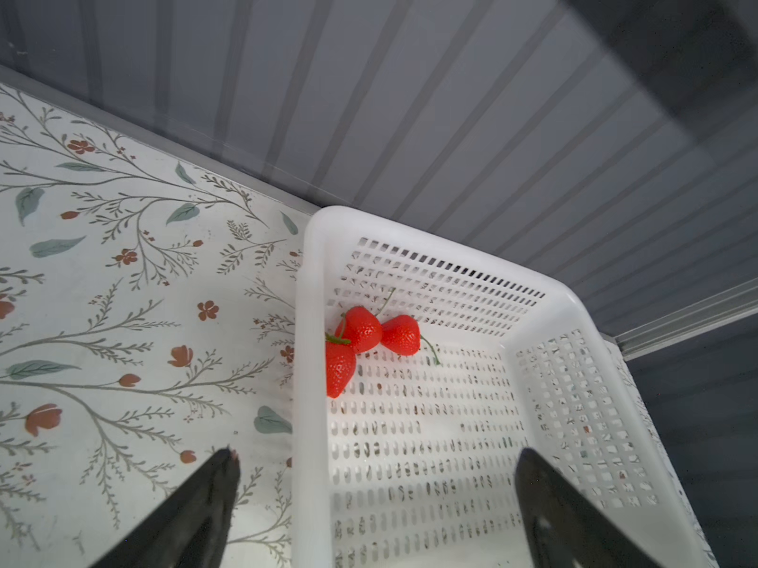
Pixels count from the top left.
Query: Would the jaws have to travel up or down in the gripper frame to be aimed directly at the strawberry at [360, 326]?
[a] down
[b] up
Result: a
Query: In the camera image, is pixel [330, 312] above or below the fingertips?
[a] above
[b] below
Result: a
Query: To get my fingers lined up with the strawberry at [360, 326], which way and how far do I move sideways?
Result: 11 mm left
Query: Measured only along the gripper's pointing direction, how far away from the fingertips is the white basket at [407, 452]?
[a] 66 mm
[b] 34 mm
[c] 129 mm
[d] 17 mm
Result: c
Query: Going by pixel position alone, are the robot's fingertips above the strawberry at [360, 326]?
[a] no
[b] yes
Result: a
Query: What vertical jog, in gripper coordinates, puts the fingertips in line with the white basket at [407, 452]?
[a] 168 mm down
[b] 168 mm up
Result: a
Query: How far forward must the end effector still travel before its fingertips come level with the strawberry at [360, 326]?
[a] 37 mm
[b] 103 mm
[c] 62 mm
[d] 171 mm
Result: d
